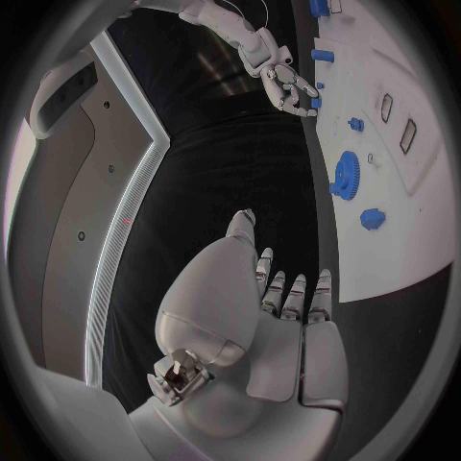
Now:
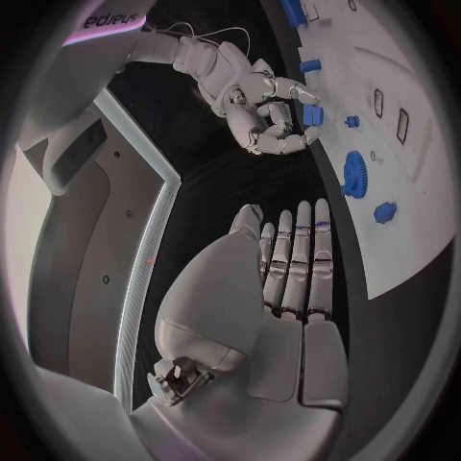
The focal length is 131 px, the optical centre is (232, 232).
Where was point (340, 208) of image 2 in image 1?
[324, 204]
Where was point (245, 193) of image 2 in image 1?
[234, 171]
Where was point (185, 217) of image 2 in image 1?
[169, 182]
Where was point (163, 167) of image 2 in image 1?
[153, 126]
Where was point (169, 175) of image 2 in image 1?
[158, 135]
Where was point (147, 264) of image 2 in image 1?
[125, 225]
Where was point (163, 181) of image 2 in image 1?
[152, 140]
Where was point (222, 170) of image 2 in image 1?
[213, 141]
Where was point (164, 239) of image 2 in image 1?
[145, 201]
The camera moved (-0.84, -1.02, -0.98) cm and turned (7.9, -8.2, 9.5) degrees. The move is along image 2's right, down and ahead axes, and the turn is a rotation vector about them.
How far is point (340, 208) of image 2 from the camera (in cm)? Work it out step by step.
Match in image 1: (324, 204)
Lens distortion: too large to triangulate
Depth by eye ~ 24.0 cm
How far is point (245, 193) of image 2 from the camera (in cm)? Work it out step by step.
Match in image 1: (234, 171)
Lens distortion: too large to triangulate
Depth by eye ~ 91.6 cm
